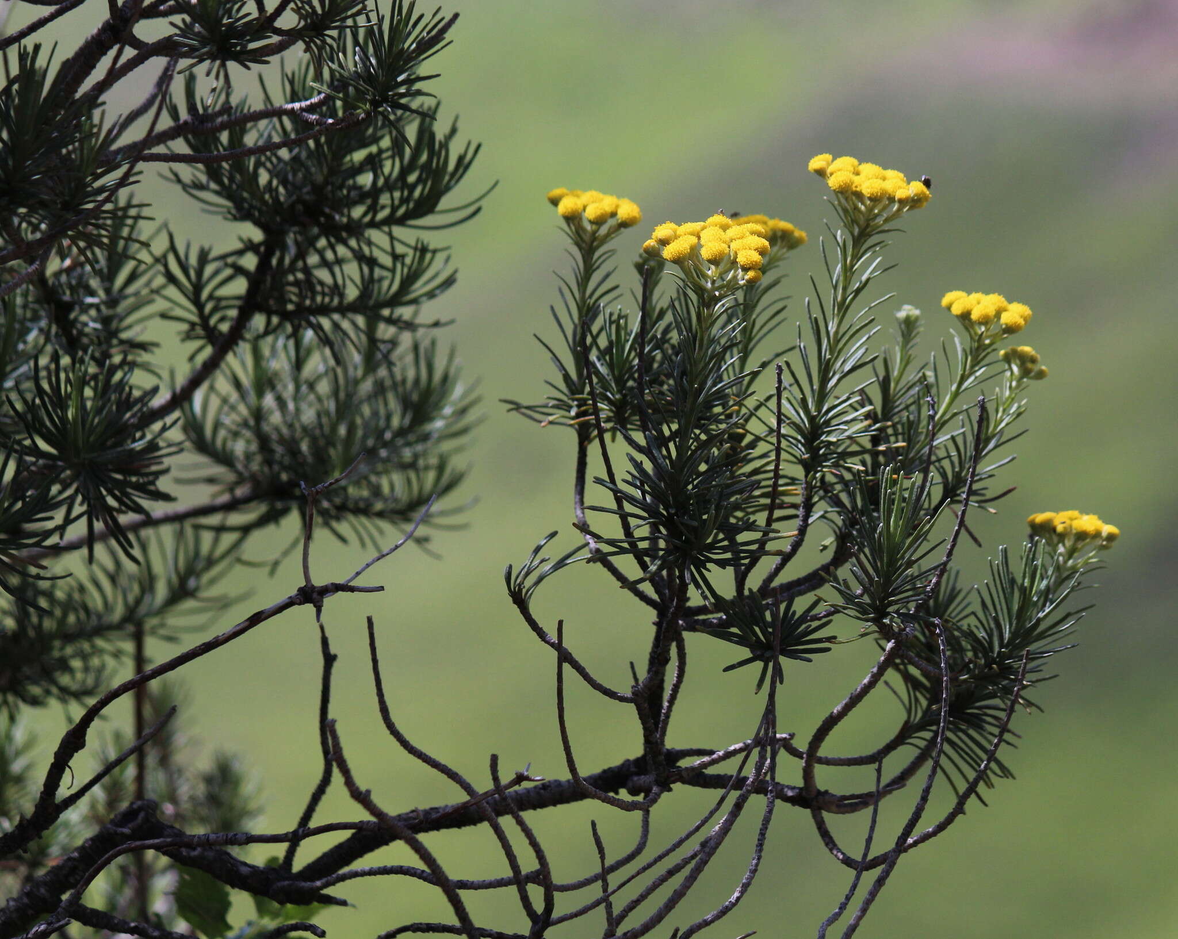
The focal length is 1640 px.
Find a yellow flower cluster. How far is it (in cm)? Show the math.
Location: (723, 248)
Endpoints: (645, 252), (804, 243)
Apparent size = √((804 − 645)² + (252 − 243)²) = 159 px
Real size ≈ 5.2 cm
Distance from the camera = focal length × real size / apparent size = 1640 × 5.2 / 159 = 53.6 cm
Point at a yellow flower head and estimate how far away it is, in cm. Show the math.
Location: (869, 187)
Endpoints: (810, 166), (924, 204)
Apparent size = √((924 − 810)² + (204 − 166)²) = 120 px
Real size ≈ 4.1 cm
Distance from the camera = focal length × real size / apparent size = 1640 × 4.1 / 120 = 56.0 cm
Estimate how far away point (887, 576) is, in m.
0.55
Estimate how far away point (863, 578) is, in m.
0.55
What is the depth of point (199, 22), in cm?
63.7
